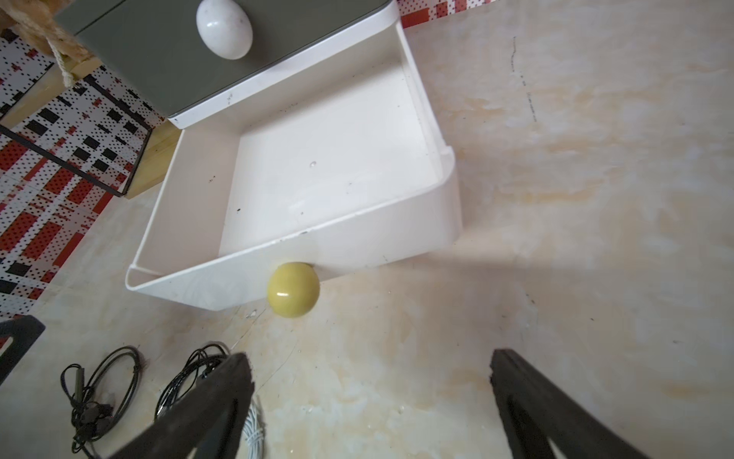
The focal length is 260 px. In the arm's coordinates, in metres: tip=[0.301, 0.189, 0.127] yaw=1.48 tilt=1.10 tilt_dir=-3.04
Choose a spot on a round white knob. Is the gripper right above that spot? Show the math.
Round white knob: at (223, 23)
Spot straight below the gripper: (428, 395)
Gap right in the picture ≈ -0.062 m
Gap up in the picture ≈ 0.157 m
Picture right, in the arm's axes = (cos(yaw), sin(yaw)) = (cos(1.48), sin(1.48)) = (0.091, 0.996)
Picture up, in the arm's axes = (-sin(yaw), cos(yaw)) = (-0.996, 0.091)
Move = gap right · picture right + gap up · picture up = -0.062 · (0.091, 0.996) + 0.157 · (-0.996, 0.091) = (-0.162, -0.047) m
Goal = tip + move = (0.301, 0.189) + (-0.162, -0.047) = (0.139, 0.142) m
Distance to move = √((-0.162)² + (-0.047)²) = 0.169 m
Lined up (within 0.02 m)? 0.169 ≥ 0.02, so no
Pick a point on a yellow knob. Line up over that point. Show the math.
Yellow knob: at (294, 289)
Spot straight below the gripper: (428, 395)
Gap right in the picture ≈ -0.046 m
Gap up in the picture ≈ 0.039 m
Picture right, in the arm's axes = (cos(yaw), sin(yaw)) = (cos(1.48), sin(1.48)) = (0.091, 0.996)
Picture up, in the arm's axes = (-sin(yaw), cos(yaw)) = (-0.996, 0.091)
Move = gap right · picture right + gap up · picture up = -0.046 · (0.091, 0.996) + 0.039 · (-0.996, 0.091) = (-0.043, -0.042) m
Goal = tip + move = (0.301, 0.189) + (-0.043, -0.042) = (0.258, 0.147) m
Distance to move = √((-0.043)² + (-0.042)²) = 0.060 m
Lined up before moving (within 0.02 m)? 0.060 ≥ 0.02, so no
